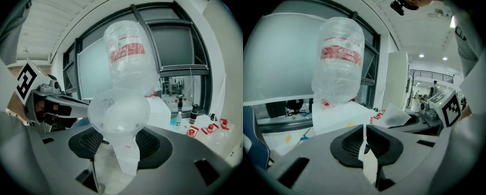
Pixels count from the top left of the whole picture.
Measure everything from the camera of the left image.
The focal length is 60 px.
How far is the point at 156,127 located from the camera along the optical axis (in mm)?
65

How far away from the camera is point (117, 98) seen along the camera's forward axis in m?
0.089

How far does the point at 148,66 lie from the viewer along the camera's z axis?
0.237 meters

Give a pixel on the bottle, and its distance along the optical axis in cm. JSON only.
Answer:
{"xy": [127, 53], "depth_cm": 22.5}

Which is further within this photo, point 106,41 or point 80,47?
point 80,47

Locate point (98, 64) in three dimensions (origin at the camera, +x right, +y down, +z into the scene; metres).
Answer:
(-0.449, -0.650, 1.081)

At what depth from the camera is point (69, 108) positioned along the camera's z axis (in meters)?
0.092

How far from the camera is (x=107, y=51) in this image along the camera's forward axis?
0.300 metres

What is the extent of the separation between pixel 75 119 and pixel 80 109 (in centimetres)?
6.2

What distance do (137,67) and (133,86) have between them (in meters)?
0.085

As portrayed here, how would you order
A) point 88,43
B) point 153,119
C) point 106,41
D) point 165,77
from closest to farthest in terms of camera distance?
point 153,119
point 106,41
point 165,77
point 88,43

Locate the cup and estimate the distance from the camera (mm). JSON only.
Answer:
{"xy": [119, 112], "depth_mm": 96}

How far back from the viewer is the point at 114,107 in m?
0.094

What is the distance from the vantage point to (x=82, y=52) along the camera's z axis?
1205 millimetres

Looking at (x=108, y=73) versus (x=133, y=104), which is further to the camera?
(x=108, y=73)

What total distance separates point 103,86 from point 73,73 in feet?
3.881

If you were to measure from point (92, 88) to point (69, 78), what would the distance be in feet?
4.027

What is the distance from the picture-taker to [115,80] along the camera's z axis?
0.999ft

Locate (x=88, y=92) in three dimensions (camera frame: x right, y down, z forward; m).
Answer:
(-0.795, -0.123, 1.356)
